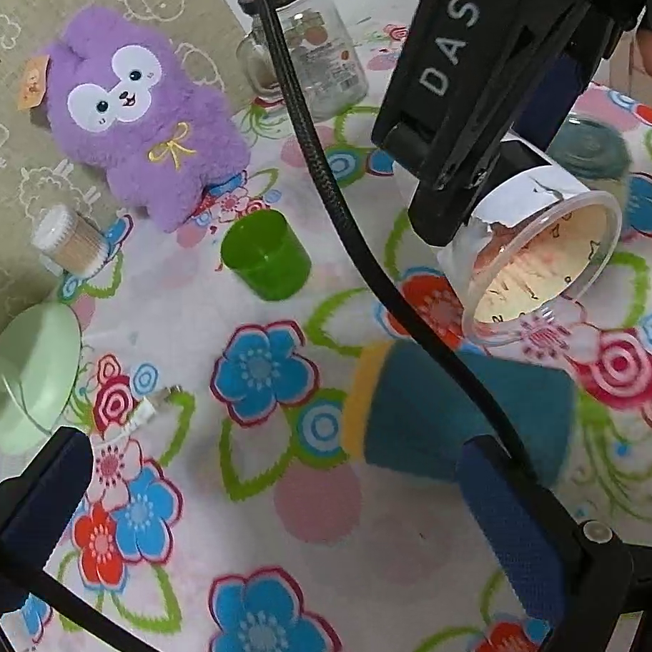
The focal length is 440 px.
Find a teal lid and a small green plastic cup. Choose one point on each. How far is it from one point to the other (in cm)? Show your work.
Teal lid: at (588, 147), depth ≈ 18.8 cm
Small green plastic cup: at (262, 247), depth ≈ 31.8 cm
Gap in the image plane ≈ 19.0 cm
Depth gap = 31.8 - 18.8 = 13.0 cm
Distance = √(gap in the image plane² + depth gap²) = √(19.0² + 13.0²) = 23.0 cm
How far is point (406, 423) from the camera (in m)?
0.19
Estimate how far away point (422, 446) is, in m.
0.19
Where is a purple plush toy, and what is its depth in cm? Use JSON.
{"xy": [126, 111], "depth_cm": 34.3}
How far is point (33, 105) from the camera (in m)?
0.33
